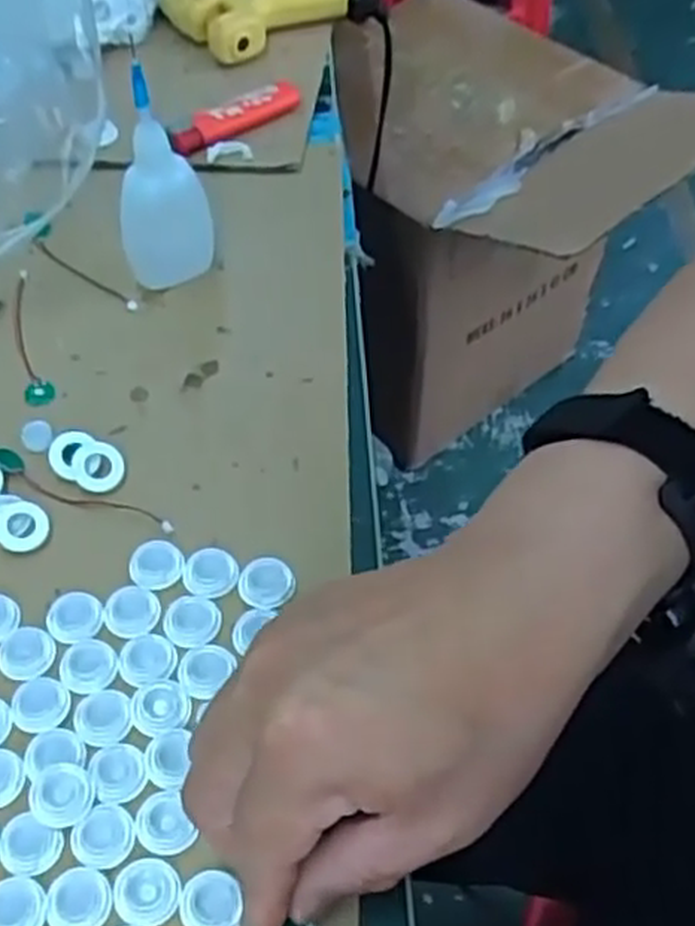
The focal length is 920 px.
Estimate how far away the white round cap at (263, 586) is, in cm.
37.5
